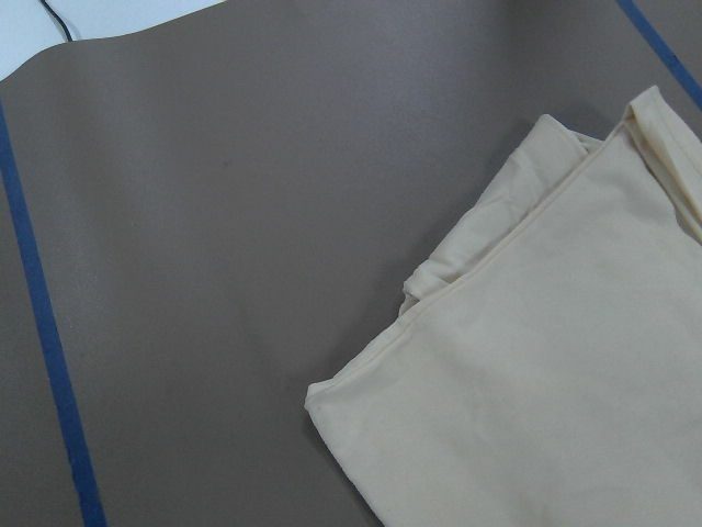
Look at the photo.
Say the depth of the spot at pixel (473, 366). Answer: 26.0 cm
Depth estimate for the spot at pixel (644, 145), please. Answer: 29.7 cm
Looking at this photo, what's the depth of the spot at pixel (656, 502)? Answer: 23.7 cm
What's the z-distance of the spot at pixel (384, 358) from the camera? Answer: 26.3 cm
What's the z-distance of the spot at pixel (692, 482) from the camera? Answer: 23.9 cm
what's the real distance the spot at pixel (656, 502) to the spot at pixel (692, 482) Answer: 2.0 cm
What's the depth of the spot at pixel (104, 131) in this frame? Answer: 31.2 cm
